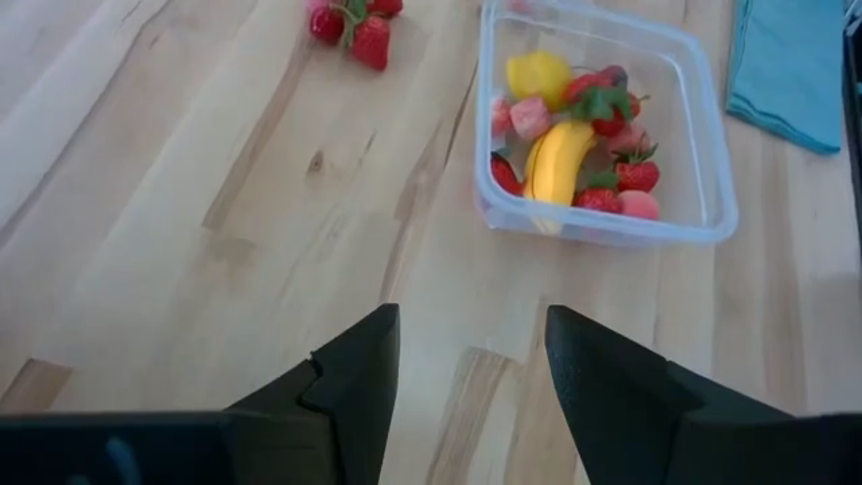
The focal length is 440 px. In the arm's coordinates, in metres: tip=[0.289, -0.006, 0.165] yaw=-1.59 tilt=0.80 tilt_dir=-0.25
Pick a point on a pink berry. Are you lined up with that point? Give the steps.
Pink berry: pixel (531, 116)
Where the gripper would land if it went straight down: (390, 391)
Gap right in the image ~ 0.086 m
Gap up in the image ~ 0.181 m
Image right, in the arm's axes = (cos(yaw), sin(yaw)) = (cos(-1.59), sin(-1.59)) = (-0.019, -1.000)
Image up, in the arm's axes = (-sin(yaw), cos(yaw)) = (1.000, -0.019)
Move = gap right * image right + gap up * image up = 0.086 * (-0.019, -1.000) + 0.181 * (1.000, -0.019) = (0.179, -0.089) m
Target = tip + move = (0.289, -0.006) + (0.179, -0.089) = (0.468, -0.095) m
Length of the move = sqrt(0.179**2 + (-0.089)**2) = 0.200 m
Lined up (within 0.02 m)? 0.200 >= 0.02, so no
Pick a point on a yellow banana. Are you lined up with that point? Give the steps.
Yellow banana: pixel (558, 152)
Where the gripper would land if it went straight down: (390, 391)
Gap right in the image ~ 0.104 m
Gap up in the image ~ 0.154 m
Image right, in the arm's axes = (cos(yaw), sin(yaw)) = (cos(-1.59), sin(-1.59)) = (-0.019, -1.000)
Image up, in the arm's axes = (-sin(yaw), cos(yaw)) = (1.000, -0.019)
Move = gap right * image right + gap up * image up = 0.104 * (-0.019, -1.000) + 0.154 * (1.000, -0.019) = (0.152, -0.107) m
Target = tip + move = (0.289, -0.006) + (0.152, -0.107) = (0.441, -0.113) m
Length of the move = sqrt(0.152**2 + (-0.107)**2) = 0.186 m
Lined up (within 0.02 m)? 0.186 >= 0.02, so no
